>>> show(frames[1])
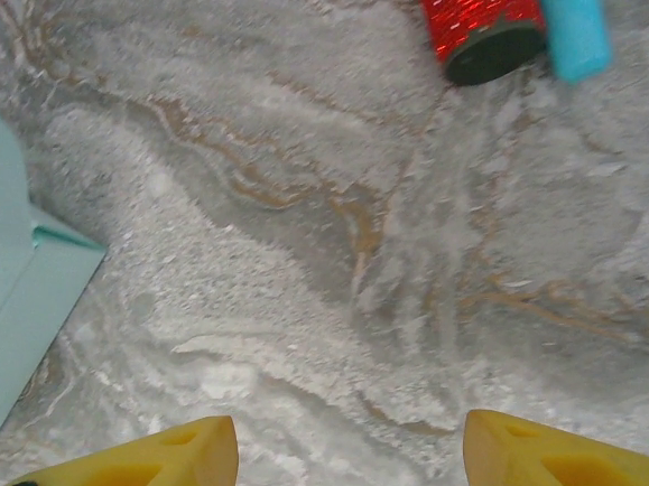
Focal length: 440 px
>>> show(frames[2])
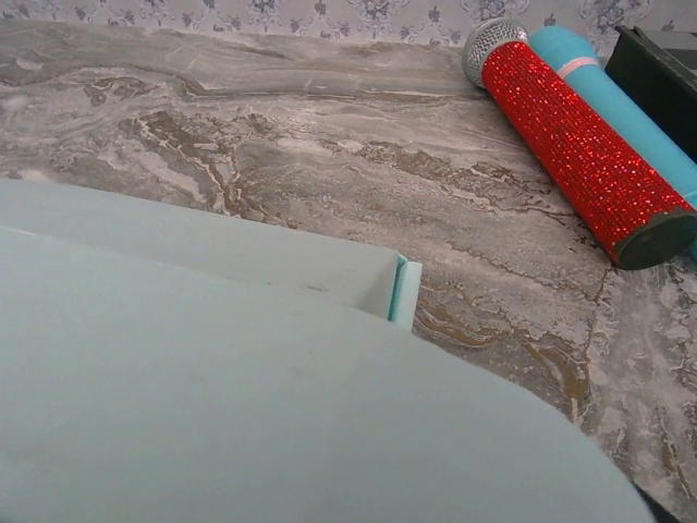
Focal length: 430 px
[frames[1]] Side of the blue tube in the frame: right.
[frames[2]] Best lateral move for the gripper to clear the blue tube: left.
